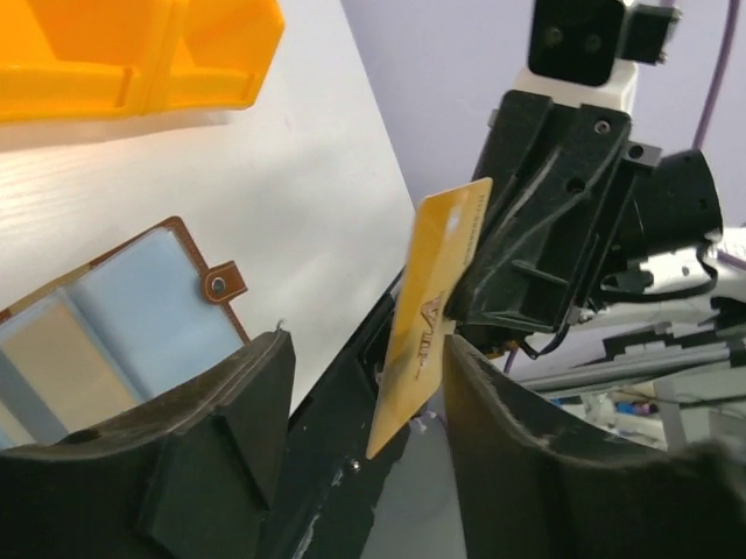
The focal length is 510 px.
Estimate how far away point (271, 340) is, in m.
0.13
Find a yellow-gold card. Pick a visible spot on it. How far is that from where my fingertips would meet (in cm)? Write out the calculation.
Where the fingertips would meet: pixel (364, 341), depth ≈ 14.9 cm
Yellow-gold card: pixel (451, 210), depth ≈ 14.9 cm
Forward = object depth - fingertip depth = 14.9 - 14.9 = 0.0 cm
Right of the fingertips ≈ 2.6 cm
Down from the fingertips ≈ -3.9 cm
Straight-line distance = √(forward² + right² + down²) = √(0.0² + 2.6² + (-3.9)²) = 4.7 cm
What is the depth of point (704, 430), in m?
0.81
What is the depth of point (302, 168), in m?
0.49
